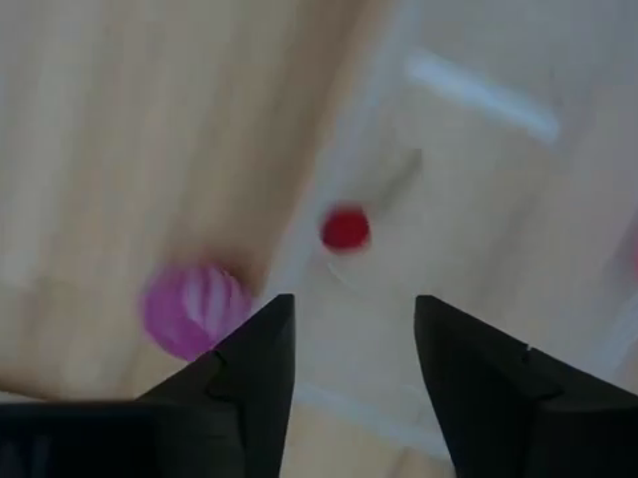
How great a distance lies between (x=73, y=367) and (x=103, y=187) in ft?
0.35

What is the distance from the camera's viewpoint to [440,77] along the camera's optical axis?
21.1 cm

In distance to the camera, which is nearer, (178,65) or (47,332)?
(178,65)

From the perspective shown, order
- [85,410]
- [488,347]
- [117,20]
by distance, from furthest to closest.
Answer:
[117,20] → [488,347] → [85,410]

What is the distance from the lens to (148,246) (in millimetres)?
229

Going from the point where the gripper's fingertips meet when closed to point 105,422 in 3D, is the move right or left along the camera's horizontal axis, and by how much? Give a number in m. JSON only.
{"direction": "left", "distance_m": 0.027}

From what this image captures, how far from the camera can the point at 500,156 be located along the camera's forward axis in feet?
0.72

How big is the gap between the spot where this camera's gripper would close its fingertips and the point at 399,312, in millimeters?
135

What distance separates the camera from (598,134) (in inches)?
8.56

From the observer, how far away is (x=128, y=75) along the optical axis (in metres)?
0.21

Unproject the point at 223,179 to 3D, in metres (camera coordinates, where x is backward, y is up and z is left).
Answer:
(-0.221, 0.030, 0.049)

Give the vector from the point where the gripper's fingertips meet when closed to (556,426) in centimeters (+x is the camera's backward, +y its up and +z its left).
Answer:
(5.6, -0.3, -2.0)

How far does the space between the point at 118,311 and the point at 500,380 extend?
0.22m

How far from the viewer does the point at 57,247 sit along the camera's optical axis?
0.750 ft

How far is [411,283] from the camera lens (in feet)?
0.77

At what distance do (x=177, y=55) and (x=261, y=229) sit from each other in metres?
0.09

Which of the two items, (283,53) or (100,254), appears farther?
(100,254)

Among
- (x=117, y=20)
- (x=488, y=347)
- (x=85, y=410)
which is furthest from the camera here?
(x=117, y=20)

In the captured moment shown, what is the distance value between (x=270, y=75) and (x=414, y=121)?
74 mm

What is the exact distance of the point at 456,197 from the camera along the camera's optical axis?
0.22 meters

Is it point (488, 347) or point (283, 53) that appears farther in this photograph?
point (283, 53)

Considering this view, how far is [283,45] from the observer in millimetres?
207

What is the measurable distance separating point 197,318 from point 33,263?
0.363 ft

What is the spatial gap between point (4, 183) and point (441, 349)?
236mm

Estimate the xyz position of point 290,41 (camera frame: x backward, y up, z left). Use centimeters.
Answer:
(-20.7, 9.5, 1.4)

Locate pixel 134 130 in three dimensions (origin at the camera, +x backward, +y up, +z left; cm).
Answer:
(-21.5, 5.4, 9.2)

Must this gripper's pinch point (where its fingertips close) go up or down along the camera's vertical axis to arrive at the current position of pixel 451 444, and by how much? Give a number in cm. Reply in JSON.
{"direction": "down", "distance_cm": 2.1}
